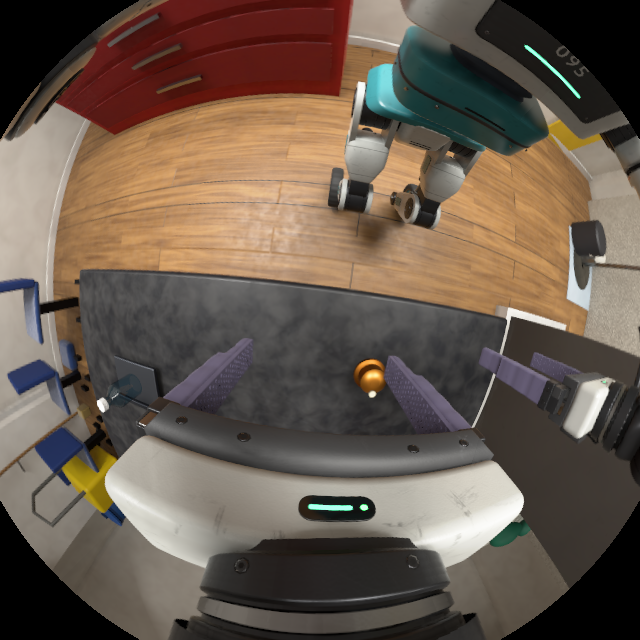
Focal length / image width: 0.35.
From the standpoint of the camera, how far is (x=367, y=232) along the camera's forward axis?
3.622 feet

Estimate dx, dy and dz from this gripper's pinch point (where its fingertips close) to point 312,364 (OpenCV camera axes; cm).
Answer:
(-1.5, 4.7, 21.0)

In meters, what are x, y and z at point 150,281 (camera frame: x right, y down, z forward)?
(-0.372, -0.084, 0.381)

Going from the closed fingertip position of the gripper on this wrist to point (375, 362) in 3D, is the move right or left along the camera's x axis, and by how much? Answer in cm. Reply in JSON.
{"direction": "right", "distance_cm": 10.2}

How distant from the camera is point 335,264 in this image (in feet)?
3.73

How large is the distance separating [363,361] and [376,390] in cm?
5.9

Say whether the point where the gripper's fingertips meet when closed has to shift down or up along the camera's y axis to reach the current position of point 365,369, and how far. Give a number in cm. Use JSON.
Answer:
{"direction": "down", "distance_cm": 5.0}

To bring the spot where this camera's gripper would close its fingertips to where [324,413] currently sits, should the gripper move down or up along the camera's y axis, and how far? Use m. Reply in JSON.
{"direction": "down", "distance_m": 0.158}

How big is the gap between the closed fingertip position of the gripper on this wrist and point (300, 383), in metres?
0.24

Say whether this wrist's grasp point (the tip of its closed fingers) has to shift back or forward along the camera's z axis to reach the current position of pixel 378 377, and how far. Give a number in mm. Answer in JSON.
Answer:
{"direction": "forward", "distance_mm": 157}

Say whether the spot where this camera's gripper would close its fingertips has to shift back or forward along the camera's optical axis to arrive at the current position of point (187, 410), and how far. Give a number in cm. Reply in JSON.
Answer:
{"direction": "back", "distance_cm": 13.7}

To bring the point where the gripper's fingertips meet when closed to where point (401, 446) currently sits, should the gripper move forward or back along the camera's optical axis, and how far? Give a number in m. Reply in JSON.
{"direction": "back", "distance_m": 0.139}

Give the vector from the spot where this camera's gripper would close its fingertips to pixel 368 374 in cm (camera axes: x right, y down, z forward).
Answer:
(8.3, 5.5, 15.9)

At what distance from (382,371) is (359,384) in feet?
0.19

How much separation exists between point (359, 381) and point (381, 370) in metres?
0.04

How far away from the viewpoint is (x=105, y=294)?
0.38 meters

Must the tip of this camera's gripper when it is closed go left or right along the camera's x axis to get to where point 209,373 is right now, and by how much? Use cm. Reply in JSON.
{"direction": "left", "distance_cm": 6.7}

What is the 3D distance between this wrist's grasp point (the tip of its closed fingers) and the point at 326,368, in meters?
0.22

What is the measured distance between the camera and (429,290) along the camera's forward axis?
1162 mm

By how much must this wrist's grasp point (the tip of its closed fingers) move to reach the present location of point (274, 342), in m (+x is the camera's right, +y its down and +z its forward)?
(-0.085, 0.004, 0.201)
